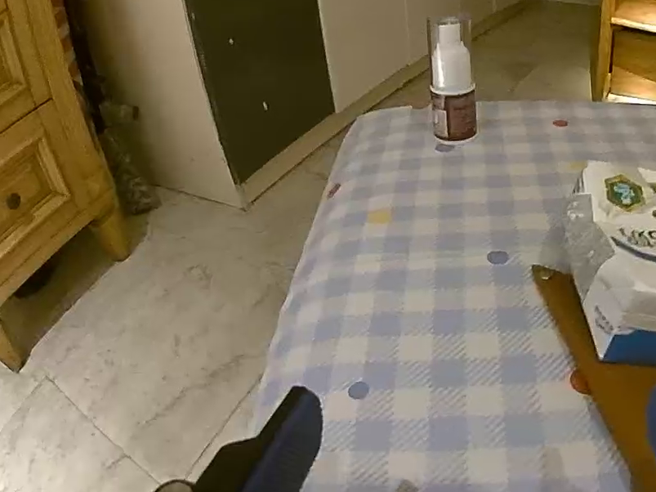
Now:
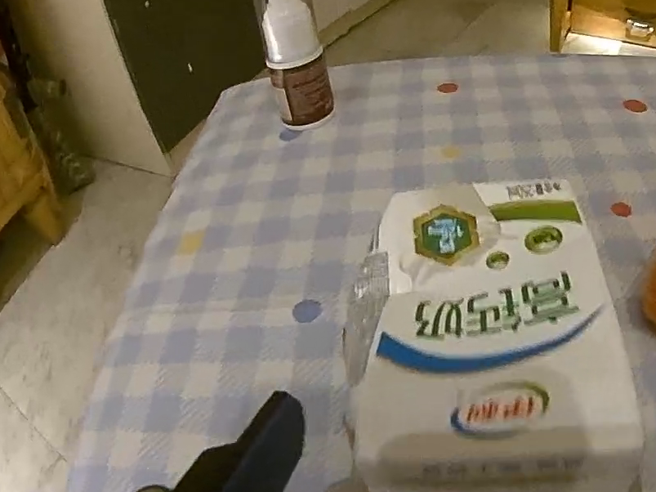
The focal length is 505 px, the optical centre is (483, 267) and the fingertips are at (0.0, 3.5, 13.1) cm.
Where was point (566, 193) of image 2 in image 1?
out of view
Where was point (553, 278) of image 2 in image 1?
out of view
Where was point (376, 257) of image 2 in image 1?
[582, 197]
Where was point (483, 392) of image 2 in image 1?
out of view
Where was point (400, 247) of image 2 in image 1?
[598, 194]
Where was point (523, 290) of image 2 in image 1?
out of view
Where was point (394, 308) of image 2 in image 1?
[604, 227]
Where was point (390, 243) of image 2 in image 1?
[592, 190]
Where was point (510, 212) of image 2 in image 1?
out of view
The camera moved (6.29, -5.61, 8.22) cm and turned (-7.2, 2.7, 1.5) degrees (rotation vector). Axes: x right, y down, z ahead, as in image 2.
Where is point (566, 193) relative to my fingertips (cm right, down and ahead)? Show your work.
Same point in image 1: out of view, so can't triangulate
Depth ≈ 17.0 cm
Right of the camera = (x − centre x) × depth ÷ focal length = (566 − 483) × 17.0 ÷ 505 = 2.8 cm
Down from the camera = (y − centre y) × depth ÷ focal length = (193 − 267) × 17.0 ÷ 505 = -2.5 cm
From the fingertips = (right, down, depth) − fingertips = (2.8, -2.5, 17.0) − (0.0, 3.5, 13.1) = (2.8, -6.0, 3.9) cm
If I closed now, would that point be between the fingertips? no
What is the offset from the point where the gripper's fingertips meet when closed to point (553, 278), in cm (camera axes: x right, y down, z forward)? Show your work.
Same point in image 1: out of view, so can't triangulate
Depth ≈ 14.1 cm
Right of the camera = (x − centre x) × depth ÷ focal length = (553 − 483) × 14.1 ÷ 505 = 2.0 cm
Down from the camera = (y − centre y) × depth ÷ focal length = (278 − 267) × 14.1 ÷ 505 = 0.3 cm
From the fingertips = (right, down, depth) − fingertips = (2.0, 0.3, 14.1) − (0.0, 3.5, 13.1) = (2.0, -3.2, 1.0) cm
If I closed now, would that point be between the fingertips? no
